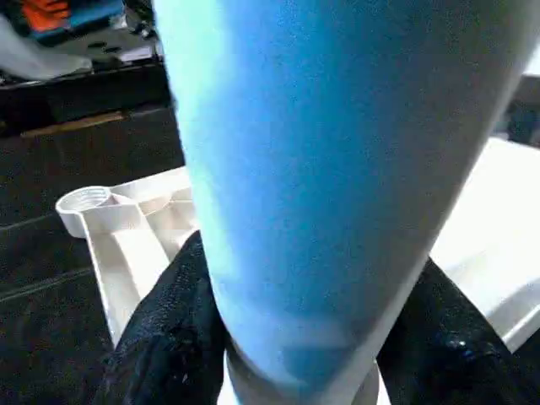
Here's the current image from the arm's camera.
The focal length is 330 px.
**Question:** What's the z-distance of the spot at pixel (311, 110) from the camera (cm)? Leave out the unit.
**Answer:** 3.8

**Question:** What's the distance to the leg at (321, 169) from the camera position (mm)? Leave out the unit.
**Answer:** 42

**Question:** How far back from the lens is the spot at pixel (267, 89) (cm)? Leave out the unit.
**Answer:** 3.8

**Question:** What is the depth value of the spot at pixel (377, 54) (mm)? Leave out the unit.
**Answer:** 34

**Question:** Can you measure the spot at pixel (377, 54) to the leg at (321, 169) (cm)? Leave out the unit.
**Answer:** 1.5

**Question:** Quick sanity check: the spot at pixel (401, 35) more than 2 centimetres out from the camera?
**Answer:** yes

